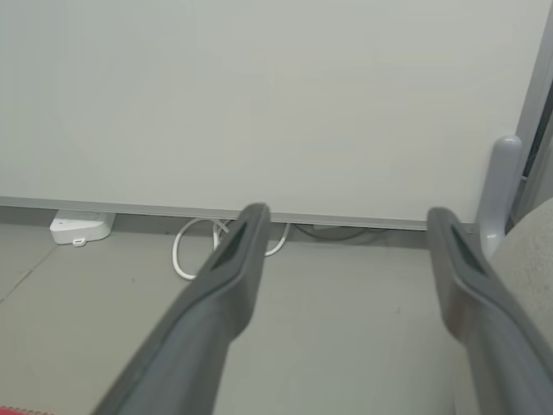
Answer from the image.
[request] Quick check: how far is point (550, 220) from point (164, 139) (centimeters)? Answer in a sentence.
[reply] The straight-line distance between point (550, 220) and point (164, 139) is 53.8 cm.
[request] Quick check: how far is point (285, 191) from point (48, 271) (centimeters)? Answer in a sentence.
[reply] The straight-line distance between point (285, 191) and point (48, 271) is 41.9 cm.
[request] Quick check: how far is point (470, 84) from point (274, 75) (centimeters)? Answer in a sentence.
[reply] The straight-line distance between point (470, 84) and point (274, 75) is 26.2 cm.
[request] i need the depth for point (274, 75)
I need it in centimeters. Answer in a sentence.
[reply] The z-distance from the camera to point (274, 75) is 54.1 cm.
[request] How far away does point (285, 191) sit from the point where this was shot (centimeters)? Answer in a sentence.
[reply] Along the camera's viewing axis, point (285, 191) is 65.2 cm out.
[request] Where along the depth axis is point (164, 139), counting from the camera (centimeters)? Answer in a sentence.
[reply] The distance from the camera to point (164, 139) is 64.1 cm.
